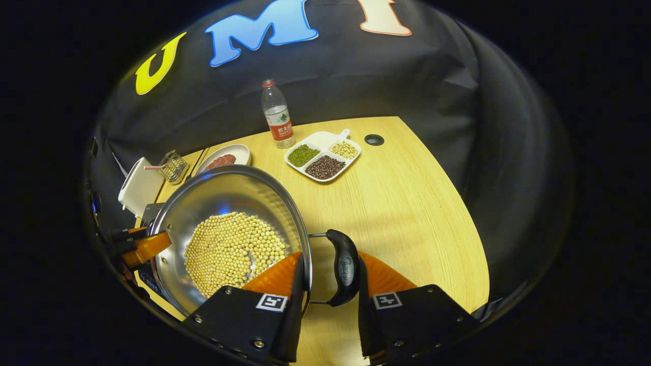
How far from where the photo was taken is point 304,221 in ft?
0.949

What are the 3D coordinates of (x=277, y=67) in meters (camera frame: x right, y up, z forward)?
(-0.143, 0.400, 0.345)

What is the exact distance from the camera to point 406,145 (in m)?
0.390

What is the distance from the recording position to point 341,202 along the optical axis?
0.305 metres

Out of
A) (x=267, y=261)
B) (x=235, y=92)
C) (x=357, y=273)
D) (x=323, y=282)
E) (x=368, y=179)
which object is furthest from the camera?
(x=235, y=92)

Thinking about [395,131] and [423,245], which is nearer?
[423,245]

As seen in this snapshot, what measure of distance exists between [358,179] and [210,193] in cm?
28.0

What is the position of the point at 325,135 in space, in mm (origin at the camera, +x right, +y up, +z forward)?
(-1, 158, 427)

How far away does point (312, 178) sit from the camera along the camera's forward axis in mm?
333

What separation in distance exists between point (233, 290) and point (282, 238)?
0.135 m

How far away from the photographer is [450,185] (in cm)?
29.1

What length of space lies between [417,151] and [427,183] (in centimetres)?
11.9

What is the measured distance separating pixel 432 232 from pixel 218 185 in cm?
36.4

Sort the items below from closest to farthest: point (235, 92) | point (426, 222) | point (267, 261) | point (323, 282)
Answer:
point (267, 261)
point (323, 282)
point (426, 222)
point (235, 92)

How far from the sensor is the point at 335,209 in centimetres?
29.6

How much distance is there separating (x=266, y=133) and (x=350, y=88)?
0.331 m

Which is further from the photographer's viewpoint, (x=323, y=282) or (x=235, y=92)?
(x=235, y=92)

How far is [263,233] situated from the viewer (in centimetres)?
20.6

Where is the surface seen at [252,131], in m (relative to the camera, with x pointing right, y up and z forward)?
(-0.270, 0.229, 0.519)

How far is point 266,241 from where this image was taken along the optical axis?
7.85 inches

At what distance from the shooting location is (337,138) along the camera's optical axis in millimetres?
412

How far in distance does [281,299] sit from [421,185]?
0.334m

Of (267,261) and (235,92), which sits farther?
(235,92)
